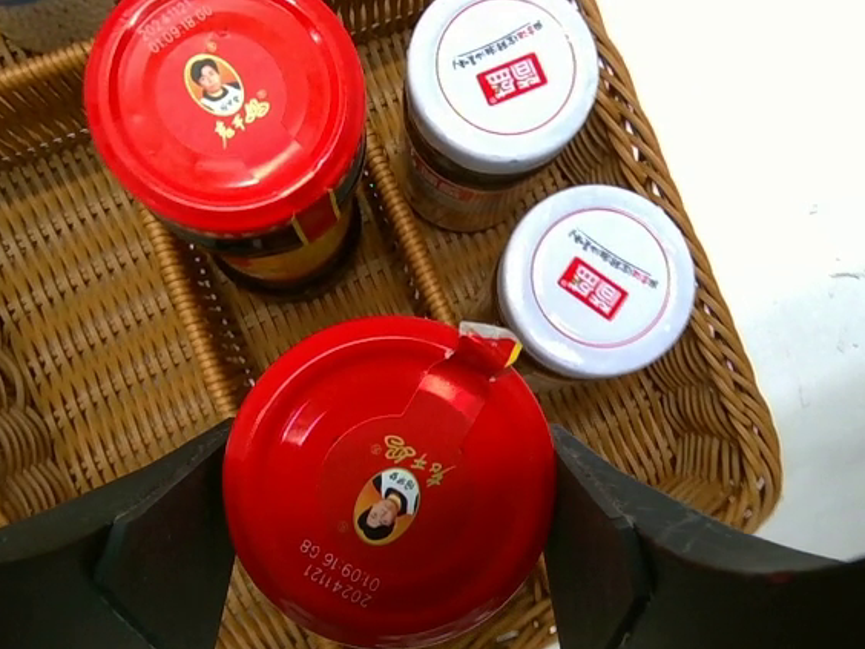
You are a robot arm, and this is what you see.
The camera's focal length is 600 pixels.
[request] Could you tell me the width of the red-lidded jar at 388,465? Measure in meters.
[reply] 0.064 meters.
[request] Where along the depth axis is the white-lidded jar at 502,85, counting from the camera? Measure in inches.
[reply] 7.4 inches.
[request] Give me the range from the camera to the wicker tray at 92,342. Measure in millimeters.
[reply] 265 millimeters.
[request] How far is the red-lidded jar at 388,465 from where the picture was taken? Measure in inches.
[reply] 4.5 inches.
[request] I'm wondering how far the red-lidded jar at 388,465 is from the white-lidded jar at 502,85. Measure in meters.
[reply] 0.133 meters.
